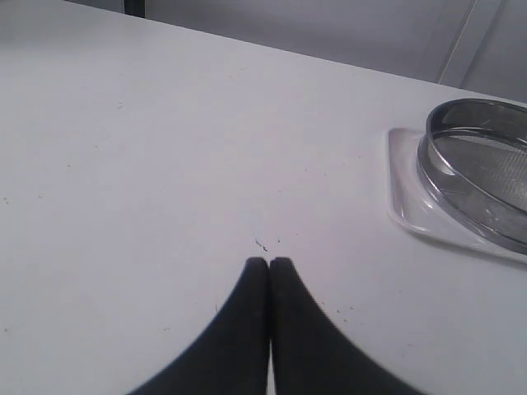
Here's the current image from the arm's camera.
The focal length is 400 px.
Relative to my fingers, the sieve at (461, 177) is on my right.
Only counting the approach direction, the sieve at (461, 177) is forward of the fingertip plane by 253 mm.
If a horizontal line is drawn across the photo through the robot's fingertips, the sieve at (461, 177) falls above it.
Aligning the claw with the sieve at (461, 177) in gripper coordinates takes 182 mm to the right and 59 mm down.
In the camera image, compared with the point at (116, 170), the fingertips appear lower.
